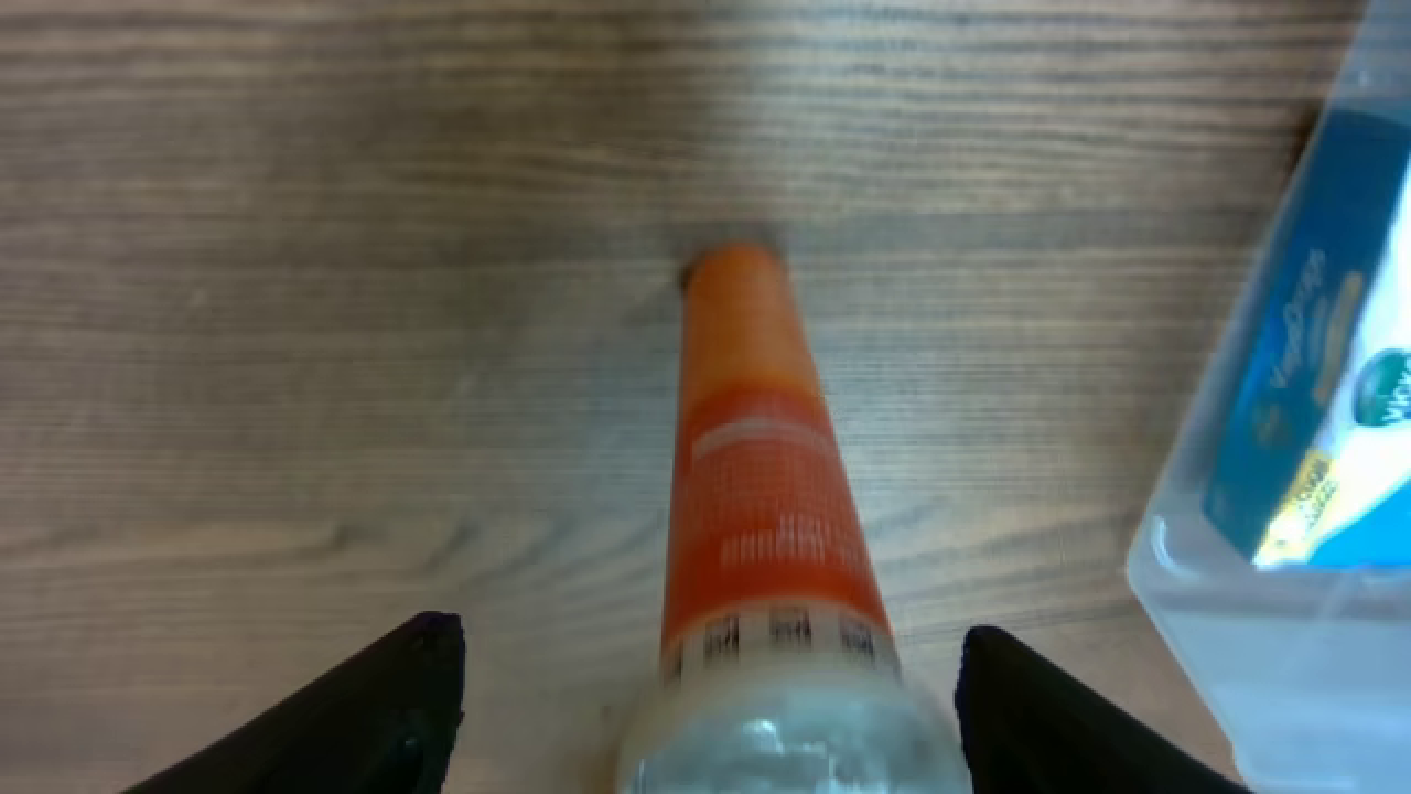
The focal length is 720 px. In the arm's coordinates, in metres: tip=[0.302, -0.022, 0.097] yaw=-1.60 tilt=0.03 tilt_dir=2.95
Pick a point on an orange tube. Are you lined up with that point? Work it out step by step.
Orange tube: at (766, 559)
Where the gripper would land: (709, 328)
Error right in the picture ≈ 0.008 m
Error up in the picture ≈ 0.015 m (measured in the arm's xy plane; from this camera angle, the point appears below the landing spot)
Picture right, in the arm's axes = (cos(yaw), sin(yaw)) = (cos(-1.60), sin(-1.60)) = (-0.029, -1.000)
Picture up, in the arm's axes = (-sin(yaw), cos(yaw)) = (1.000, -0.029)
Move = error right * picture right + error up * picture up = 0.008 * (-0.029, -1.000) + 0.015 * (1.000, -0.029) = (0.015, -0.008) m
New position = tip + move = (0.302, -0.022) + (0.015, -0.008) = (0.317, -0.030) m
Length of the move = sqrt(0.015^2 + (-0.008)^2) = 0.017 m
Lined up (within 0.02 m)? 0.017 < 0.02, so yes
